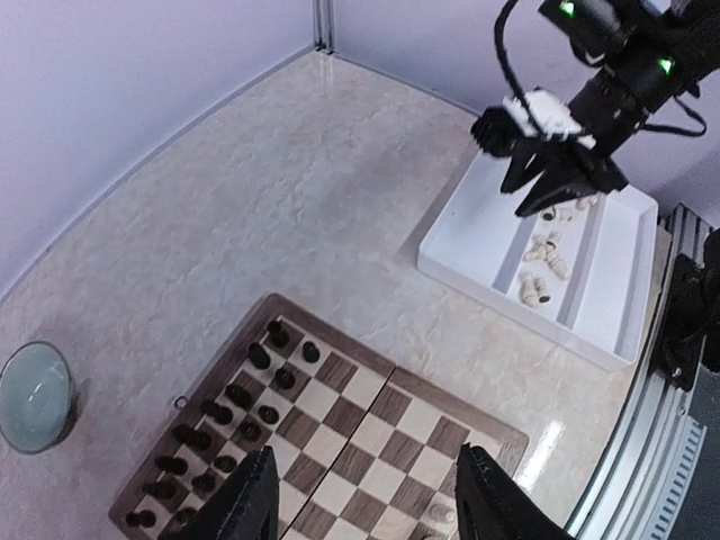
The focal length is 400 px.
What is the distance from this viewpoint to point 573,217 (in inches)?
18.48

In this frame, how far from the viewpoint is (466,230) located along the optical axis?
46.0 centimetres

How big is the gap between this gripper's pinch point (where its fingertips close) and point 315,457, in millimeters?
247

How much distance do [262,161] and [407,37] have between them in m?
0.36

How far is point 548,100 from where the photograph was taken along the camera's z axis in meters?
0.26

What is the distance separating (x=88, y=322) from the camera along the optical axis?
0.40m

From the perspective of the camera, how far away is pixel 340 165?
51.7 cm

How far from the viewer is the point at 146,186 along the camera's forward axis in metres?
0.51

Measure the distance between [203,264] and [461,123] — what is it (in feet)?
1.39

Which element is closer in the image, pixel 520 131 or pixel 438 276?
pixel 520 131

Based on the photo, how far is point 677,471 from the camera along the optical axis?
30.1 cm

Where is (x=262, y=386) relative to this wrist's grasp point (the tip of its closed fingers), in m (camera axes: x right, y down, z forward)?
(-0.091, 0.054, 0.251)

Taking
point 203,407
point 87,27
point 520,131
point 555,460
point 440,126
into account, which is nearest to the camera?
point 520,131

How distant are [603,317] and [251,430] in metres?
0.39

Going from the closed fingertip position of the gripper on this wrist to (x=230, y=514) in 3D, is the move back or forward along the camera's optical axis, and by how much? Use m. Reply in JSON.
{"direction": "back", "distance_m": 0.031}

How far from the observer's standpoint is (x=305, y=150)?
0.53m

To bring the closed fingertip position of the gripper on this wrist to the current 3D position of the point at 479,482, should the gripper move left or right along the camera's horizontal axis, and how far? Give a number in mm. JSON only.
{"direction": "right", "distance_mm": 24}

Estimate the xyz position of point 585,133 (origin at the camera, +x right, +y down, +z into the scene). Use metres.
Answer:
(0.172, -0.105, 0.259)

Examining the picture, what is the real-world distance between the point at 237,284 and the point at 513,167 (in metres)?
0.31

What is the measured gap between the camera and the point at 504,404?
1.175 ft

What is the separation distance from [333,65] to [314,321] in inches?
19.74

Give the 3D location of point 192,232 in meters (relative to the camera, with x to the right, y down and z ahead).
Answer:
(-0.210, -0.048, 0.464)

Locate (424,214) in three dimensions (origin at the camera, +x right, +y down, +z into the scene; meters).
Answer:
(0.076, -0.068, 0.474)

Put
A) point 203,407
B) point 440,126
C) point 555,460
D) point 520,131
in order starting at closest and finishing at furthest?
point 520,131
point 203,407
point 555,460
point 440,126

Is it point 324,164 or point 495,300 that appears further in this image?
point 324,164

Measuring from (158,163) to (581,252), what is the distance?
1.972ft

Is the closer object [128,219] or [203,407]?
[203,407]
